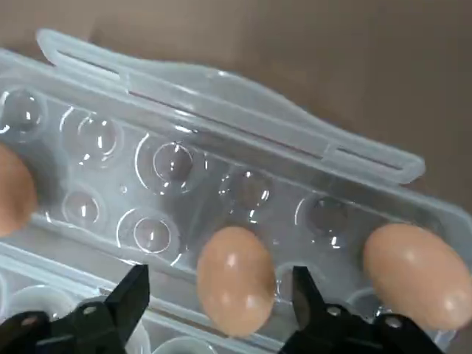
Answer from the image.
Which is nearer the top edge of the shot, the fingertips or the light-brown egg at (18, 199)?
The light-brown egg at (18, 199) is nearer the top of the shot than the fingertips.
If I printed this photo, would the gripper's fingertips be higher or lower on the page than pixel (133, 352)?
In the photo, the gripper's fingertips appear higher than pixel (133, 352).
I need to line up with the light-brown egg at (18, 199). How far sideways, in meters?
From here, 0.110 meters to the left.
